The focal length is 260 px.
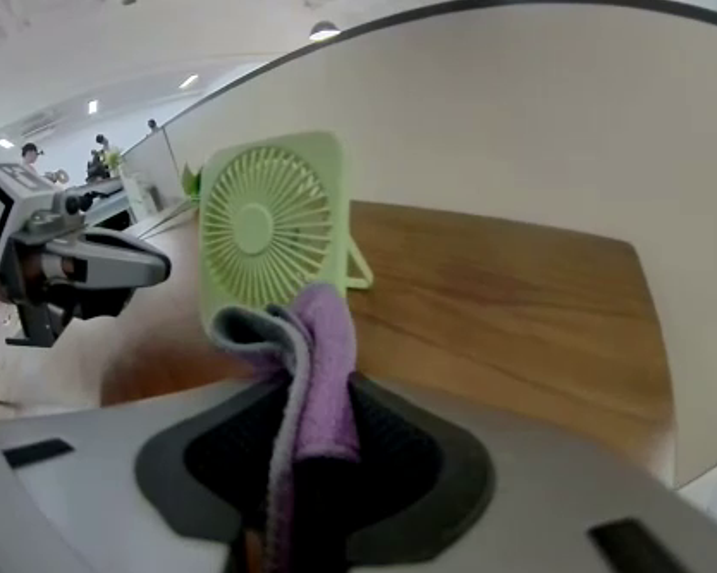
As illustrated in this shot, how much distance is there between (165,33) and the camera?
2.089 meters

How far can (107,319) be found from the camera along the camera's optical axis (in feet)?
0.841

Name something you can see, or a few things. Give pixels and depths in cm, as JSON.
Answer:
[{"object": "cloth", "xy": [318, 379], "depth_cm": 10.1}, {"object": "fan", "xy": [267, 221], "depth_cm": 16.0}]

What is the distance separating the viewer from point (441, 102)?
10.34 inches

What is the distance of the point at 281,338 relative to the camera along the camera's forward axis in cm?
10.5

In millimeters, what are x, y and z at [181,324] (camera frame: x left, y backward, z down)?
(185, -239, 46)

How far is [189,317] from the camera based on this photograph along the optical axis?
24.7cm

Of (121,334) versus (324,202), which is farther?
(121,334)

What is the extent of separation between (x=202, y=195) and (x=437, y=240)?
0.252 metres

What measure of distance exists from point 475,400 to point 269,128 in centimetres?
54.2

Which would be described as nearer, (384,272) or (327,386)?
(327,386)

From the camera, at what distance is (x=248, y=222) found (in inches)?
6.52

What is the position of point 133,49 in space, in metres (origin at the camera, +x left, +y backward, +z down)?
(3.232, -1.929, -3.366)

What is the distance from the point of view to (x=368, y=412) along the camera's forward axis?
0.092 m

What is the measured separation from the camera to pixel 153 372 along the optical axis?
0.191 meters

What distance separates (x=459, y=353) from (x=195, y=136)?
0.872 m

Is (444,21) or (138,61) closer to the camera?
(444,21)

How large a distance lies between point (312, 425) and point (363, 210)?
0.345 meters
